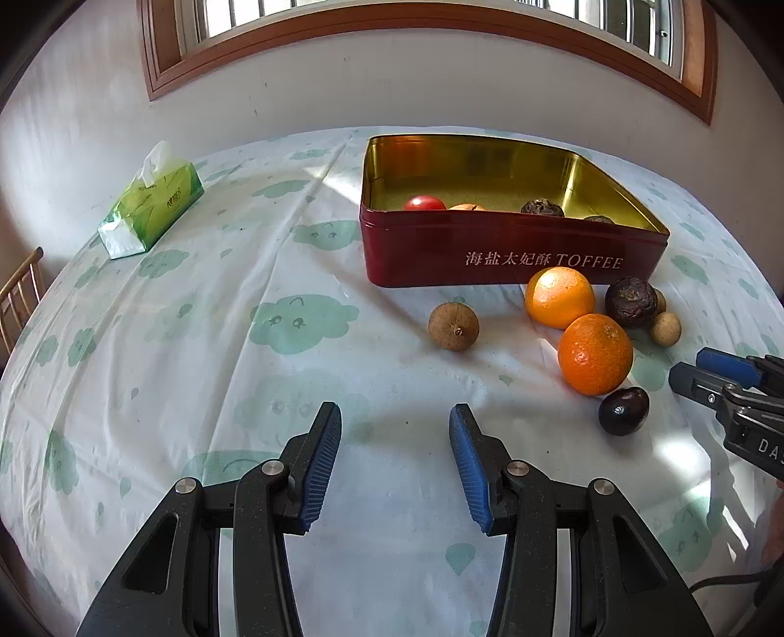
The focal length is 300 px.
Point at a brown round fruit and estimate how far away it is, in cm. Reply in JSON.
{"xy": [453, 326], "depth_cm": 14.0}
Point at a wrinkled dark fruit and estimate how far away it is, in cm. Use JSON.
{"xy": [630, 299], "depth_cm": 14.6}
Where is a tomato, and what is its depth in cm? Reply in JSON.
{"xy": [423, 202], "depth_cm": 20.1}
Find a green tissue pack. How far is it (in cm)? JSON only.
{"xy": [167, 184], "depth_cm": 26.1}
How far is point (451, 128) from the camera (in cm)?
44.0
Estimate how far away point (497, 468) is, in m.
0.075
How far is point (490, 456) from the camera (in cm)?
8.0
